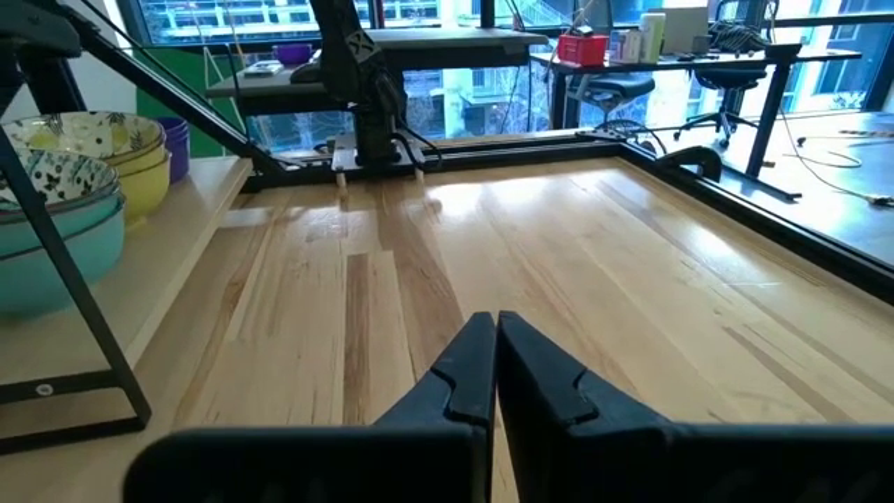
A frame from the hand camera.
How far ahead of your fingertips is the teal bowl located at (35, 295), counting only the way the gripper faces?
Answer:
138 millimeters
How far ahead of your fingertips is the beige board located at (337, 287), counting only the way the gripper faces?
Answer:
261 millimeters
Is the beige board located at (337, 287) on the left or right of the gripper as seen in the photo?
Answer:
left
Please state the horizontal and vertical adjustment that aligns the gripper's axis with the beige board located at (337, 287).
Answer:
left: 111 millimeters; down: 107 millimeters
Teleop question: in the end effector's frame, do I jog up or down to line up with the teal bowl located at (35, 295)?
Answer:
down
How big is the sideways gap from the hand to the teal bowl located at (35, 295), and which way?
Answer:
left: 251 millimeters
